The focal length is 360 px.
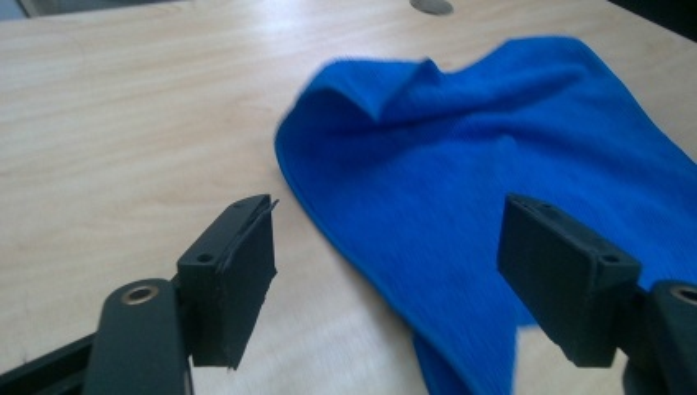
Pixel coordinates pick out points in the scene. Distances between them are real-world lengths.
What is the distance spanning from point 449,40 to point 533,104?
0.374 ft

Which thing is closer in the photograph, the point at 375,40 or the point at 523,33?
the point at 375,40

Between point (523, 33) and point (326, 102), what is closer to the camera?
point (326, 102)

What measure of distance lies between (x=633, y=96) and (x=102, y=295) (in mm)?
421

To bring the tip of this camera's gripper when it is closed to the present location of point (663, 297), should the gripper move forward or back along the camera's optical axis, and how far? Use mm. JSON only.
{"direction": "back", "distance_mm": 54}

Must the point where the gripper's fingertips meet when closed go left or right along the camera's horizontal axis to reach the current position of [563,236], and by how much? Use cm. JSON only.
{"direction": "right", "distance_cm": 3.7}

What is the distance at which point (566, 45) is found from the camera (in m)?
0.315

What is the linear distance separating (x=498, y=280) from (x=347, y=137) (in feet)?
0.398

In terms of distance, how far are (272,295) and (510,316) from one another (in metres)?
0.115

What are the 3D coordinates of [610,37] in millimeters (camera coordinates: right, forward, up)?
(290, 392, 178)

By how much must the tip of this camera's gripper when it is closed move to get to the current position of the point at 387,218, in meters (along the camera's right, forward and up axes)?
(0.012, 0.089, -0.004)

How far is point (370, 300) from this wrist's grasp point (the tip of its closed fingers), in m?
0.072

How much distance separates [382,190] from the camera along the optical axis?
8.47 inches

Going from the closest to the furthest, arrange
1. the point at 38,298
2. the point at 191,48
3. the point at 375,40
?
1. the point at 38,298
2. the point at 191,48
3. the point at 375,40

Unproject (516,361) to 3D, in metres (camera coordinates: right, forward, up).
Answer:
(0.076, 0.161, -0.074)

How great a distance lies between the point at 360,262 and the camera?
182mm

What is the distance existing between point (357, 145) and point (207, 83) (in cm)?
12.7

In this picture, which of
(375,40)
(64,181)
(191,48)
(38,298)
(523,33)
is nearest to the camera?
(38,298)

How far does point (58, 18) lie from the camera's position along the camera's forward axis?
29.7 centimetres

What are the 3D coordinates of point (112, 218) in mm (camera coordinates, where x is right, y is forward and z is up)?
(-124, 185, -11)

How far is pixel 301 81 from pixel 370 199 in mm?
125

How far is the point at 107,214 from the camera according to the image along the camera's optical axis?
18.6 centimetres

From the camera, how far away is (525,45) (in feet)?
1.058

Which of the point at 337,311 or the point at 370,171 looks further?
the point at 370,171

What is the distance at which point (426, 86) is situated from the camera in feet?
0.800

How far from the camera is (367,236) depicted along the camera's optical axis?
0.635 feet

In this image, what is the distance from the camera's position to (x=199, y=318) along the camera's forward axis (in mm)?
68
